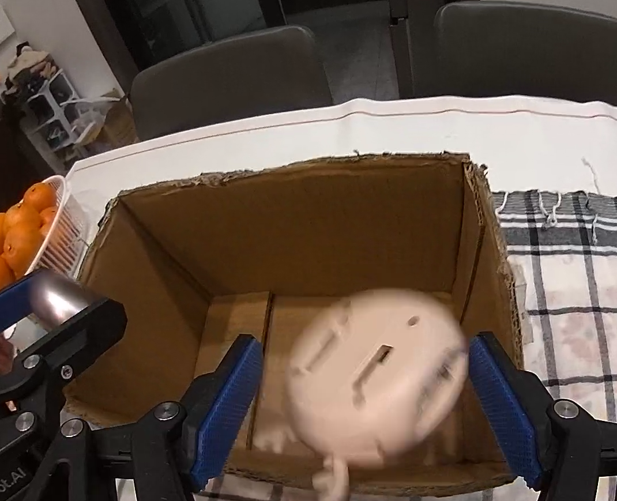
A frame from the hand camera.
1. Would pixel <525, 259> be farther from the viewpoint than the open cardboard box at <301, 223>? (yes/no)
yes
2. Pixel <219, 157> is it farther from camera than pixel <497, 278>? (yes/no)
yes
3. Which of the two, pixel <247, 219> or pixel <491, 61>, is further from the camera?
pixel <491, 61>
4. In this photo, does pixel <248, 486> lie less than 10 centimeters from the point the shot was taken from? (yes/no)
no
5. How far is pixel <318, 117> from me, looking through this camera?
about 47.2 centimeters
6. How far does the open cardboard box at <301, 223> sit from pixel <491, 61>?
about 42.0 centimeters
